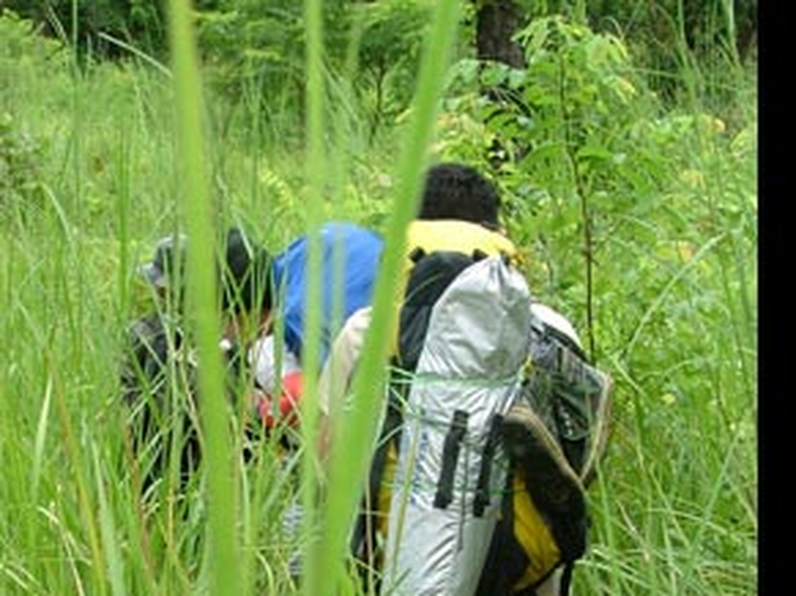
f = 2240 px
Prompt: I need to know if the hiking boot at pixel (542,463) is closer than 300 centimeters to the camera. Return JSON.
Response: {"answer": false}

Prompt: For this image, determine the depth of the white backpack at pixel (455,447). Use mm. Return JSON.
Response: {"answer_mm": 4627}

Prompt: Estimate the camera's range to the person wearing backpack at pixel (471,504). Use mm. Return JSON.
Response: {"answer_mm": 4627}

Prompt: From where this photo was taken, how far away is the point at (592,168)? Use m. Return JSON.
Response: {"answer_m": 5.491}

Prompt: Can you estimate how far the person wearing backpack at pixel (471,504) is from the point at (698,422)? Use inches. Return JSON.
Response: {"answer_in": 27.7}

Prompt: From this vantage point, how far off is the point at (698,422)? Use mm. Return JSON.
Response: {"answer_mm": 5026}

